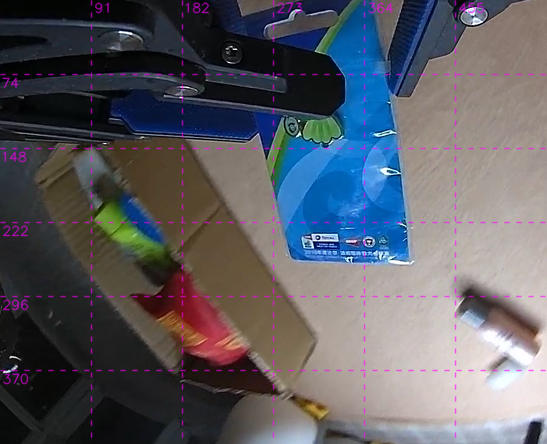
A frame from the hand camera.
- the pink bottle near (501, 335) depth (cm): 20.8
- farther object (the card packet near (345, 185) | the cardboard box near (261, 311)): cardboard box
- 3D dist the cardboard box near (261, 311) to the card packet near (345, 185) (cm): 17.4
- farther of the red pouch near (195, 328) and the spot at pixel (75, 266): spot at pixel (75, 266)
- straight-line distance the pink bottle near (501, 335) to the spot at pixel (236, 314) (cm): 19.1
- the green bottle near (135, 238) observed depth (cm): 29.9
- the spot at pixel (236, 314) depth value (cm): 27.3
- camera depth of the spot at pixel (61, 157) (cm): 28.5
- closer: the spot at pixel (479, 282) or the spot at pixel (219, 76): spot at pixel (219, 76)
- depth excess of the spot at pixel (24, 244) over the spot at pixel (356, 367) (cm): 42.0
